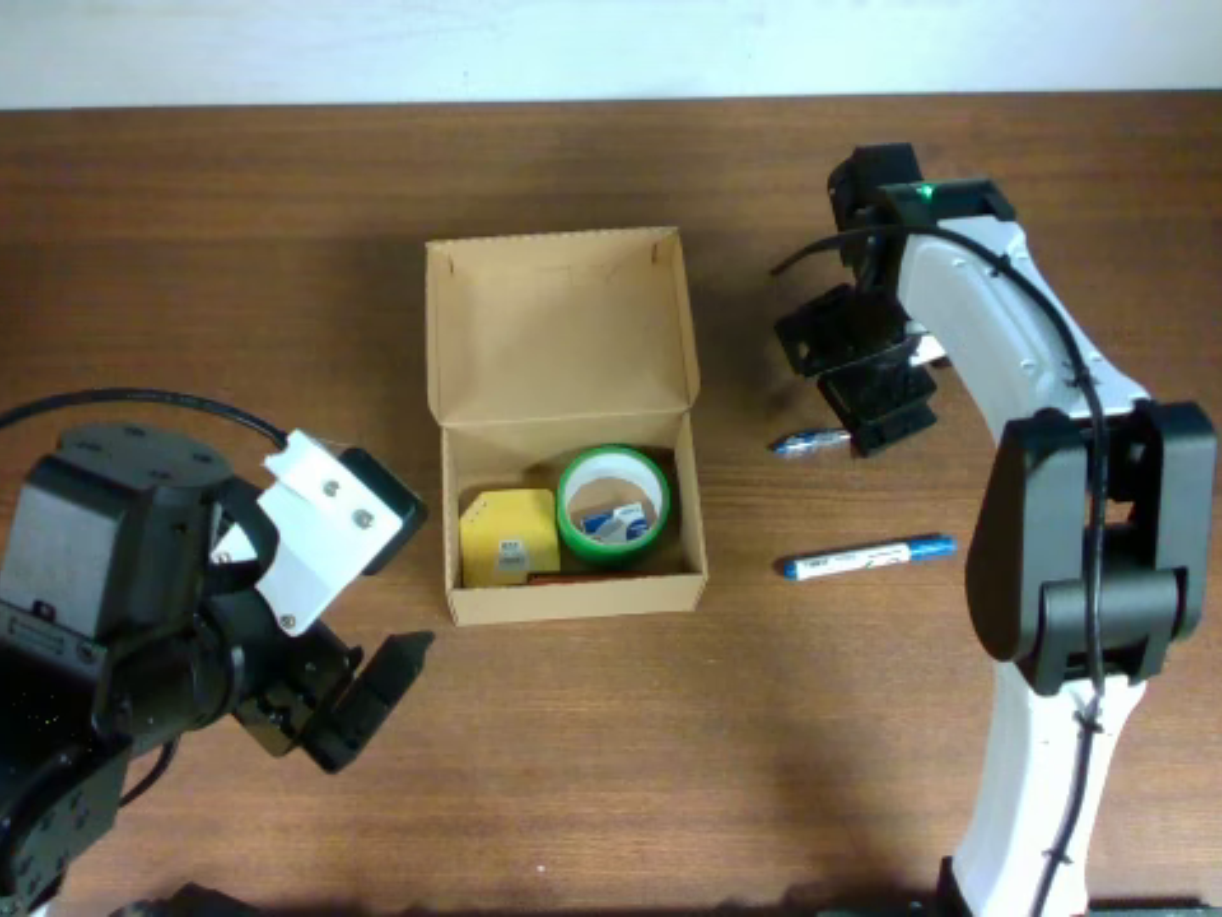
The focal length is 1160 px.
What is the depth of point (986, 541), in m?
0.572
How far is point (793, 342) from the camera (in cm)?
89.8
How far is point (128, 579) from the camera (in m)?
0.389
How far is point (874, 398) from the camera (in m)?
0.841
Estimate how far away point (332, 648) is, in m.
0.487
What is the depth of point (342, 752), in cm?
51.8
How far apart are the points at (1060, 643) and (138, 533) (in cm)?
41.2
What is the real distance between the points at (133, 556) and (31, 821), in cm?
8.8
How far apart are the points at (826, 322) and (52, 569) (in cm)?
62.4
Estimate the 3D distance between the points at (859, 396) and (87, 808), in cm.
61.8
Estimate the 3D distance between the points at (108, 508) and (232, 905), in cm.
42.9
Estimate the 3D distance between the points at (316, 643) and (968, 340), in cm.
37.6
